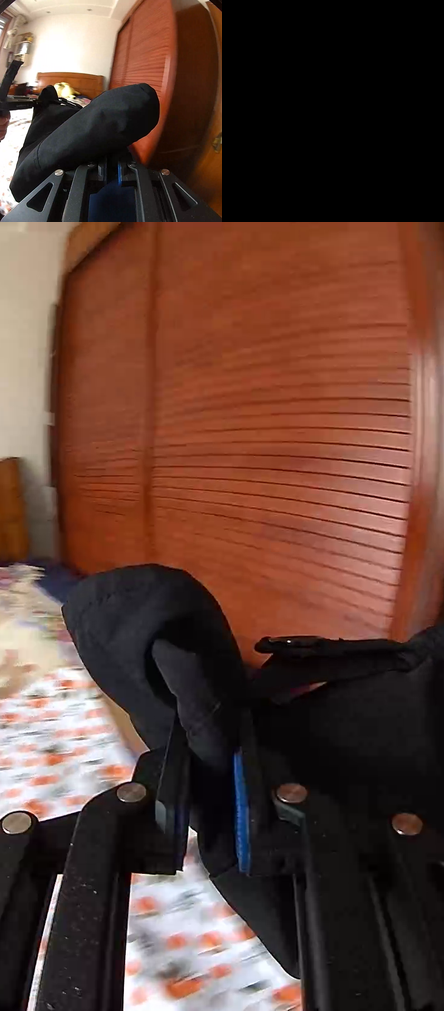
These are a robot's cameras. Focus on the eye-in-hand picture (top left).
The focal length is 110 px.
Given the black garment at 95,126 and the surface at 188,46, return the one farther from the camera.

surface at 188,46

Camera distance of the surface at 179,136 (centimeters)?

40.8

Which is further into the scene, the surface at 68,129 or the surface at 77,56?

surface at 77,56

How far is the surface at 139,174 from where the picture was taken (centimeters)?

5.8

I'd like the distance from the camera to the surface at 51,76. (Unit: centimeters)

170.7

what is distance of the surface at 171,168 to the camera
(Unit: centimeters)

48.1

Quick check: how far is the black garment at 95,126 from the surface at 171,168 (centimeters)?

63.9

